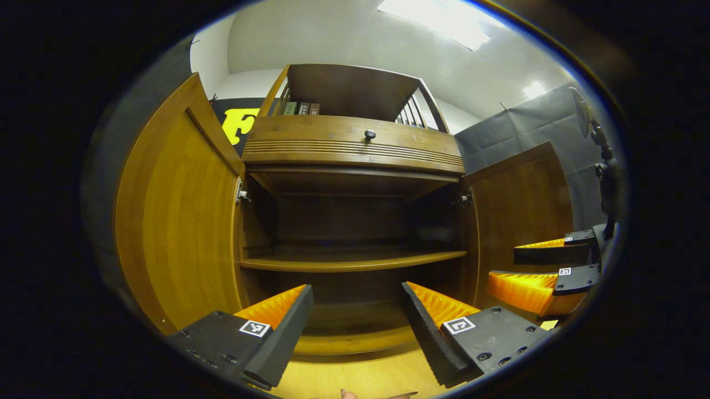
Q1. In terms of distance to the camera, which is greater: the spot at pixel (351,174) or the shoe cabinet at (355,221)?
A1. the shoe cabinet at (355,221)

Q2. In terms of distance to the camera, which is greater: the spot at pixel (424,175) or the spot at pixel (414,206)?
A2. the spot at pixel (414,206)

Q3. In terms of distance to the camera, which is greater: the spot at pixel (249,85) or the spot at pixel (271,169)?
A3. the spot at pixel (249,85)

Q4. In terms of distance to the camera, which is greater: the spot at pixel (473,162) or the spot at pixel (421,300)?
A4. the spot at pixel (473,162)

